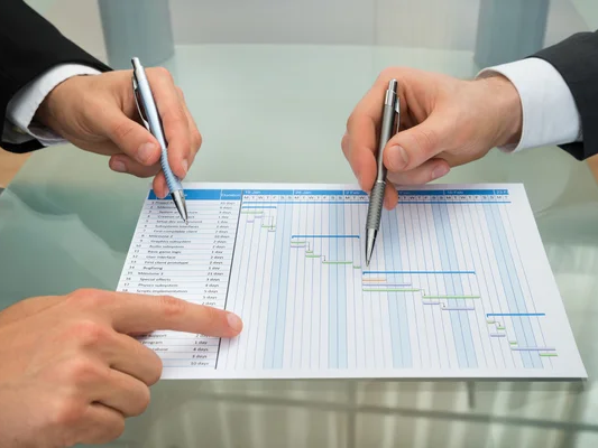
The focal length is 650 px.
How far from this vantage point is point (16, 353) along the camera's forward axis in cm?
50

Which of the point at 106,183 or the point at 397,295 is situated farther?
the point at 106,183

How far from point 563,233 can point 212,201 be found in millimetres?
373

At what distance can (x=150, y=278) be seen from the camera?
24.1 inches

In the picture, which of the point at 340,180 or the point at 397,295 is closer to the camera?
the point at 397,295

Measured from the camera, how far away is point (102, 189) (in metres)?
0.77

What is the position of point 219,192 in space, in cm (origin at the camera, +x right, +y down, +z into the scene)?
(-9, -3, 70)

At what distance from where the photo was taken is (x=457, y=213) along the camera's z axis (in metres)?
0.67

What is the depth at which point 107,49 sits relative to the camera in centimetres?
99

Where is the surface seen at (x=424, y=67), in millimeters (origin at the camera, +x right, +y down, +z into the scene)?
(175, -218, 911)

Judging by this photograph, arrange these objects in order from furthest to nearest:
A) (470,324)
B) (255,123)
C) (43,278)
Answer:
(255,123), (43,278), (470,324)

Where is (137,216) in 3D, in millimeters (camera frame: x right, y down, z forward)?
(-174, -8, 708)

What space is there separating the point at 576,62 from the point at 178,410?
1.78 feet

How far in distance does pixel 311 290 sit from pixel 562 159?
0.39m

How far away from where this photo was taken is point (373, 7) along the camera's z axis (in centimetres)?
105

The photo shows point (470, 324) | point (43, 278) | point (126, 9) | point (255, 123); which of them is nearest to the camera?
point (470, 324)

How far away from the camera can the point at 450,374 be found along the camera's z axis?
53cm

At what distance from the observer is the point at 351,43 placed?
0.97 m

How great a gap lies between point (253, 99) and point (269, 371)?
0.45 m

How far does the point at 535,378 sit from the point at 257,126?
0.47 metres

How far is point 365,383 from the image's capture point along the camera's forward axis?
0.54 meters

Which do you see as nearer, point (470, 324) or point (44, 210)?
point (470, 324)

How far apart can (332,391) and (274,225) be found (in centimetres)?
19
